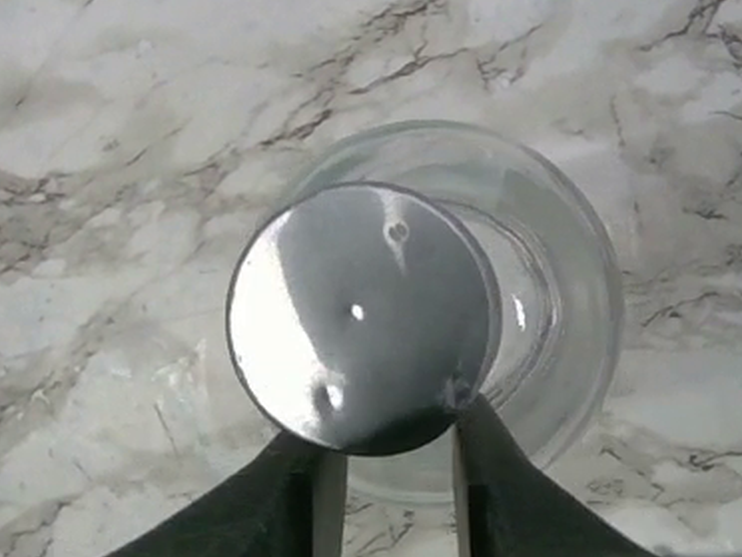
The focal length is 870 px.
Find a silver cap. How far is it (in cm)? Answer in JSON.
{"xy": [364, 332], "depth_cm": 11.7}
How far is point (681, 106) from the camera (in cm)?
33.0
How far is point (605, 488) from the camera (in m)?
0.33
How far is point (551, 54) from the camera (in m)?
0.33
